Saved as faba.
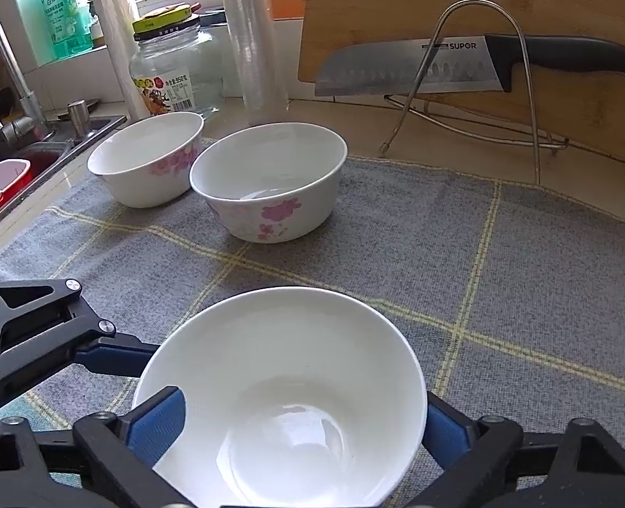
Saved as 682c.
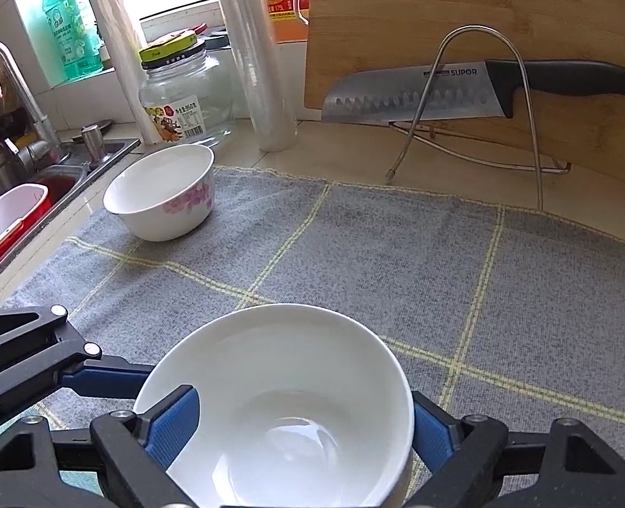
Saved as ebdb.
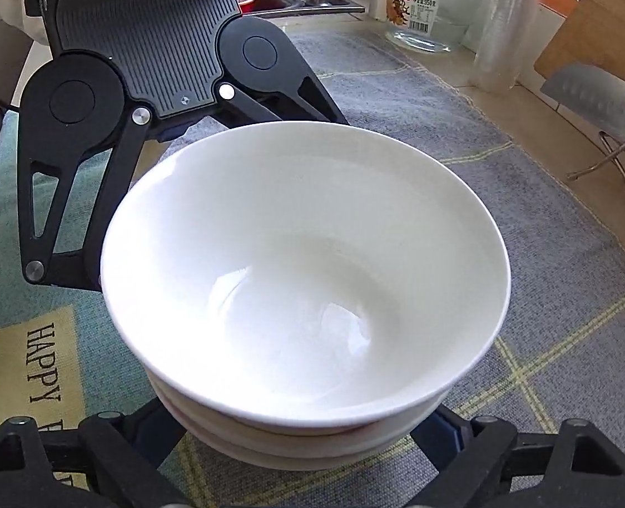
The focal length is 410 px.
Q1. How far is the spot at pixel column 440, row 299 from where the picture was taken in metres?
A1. 0.118

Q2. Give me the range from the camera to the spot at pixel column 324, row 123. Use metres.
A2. 0.136

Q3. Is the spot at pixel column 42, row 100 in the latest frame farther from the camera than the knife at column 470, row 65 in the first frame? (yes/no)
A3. no

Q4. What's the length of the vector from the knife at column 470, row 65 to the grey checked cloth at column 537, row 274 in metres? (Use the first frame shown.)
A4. 0.172

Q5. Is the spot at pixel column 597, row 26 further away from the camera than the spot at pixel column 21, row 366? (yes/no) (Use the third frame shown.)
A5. yes

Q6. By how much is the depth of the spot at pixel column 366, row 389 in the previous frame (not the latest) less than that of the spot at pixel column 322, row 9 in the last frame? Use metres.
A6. 0.362

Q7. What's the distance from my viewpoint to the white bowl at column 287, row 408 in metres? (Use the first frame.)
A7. 0.158

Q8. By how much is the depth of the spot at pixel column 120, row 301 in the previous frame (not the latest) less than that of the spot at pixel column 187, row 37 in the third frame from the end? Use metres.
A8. 0.107

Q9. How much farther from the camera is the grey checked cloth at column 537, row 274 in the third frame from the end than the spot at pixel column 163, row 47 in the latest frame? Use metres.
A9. 0.095

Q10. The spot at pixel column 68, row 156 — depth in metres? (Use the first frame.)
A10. 0.472

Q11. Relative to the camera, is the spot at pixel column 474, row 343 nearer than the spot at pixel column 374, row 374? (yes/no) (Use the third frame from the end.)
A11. no

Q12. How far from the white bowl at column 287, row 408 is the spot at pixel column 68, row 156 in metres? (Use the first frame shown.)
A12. 0.486

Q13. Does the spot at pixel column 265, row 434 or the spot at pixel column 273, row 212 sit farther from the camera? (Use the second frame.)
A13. spot at pixel column 273, row 212

